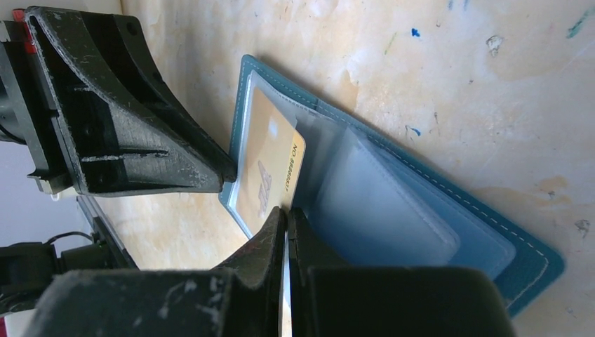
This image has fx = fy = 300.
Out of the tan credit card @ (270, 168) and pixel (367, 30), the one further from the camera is the tan credit card @ (270, 168).
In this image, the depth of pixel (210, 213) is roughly 24 cm.
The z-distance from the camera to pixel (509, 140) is 9 cm.
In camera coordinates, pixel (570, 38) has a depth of 8 cm.
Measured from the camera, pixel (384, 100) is 12 cm away.
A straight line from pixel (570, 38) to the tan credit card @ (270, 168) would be 12 cm long.
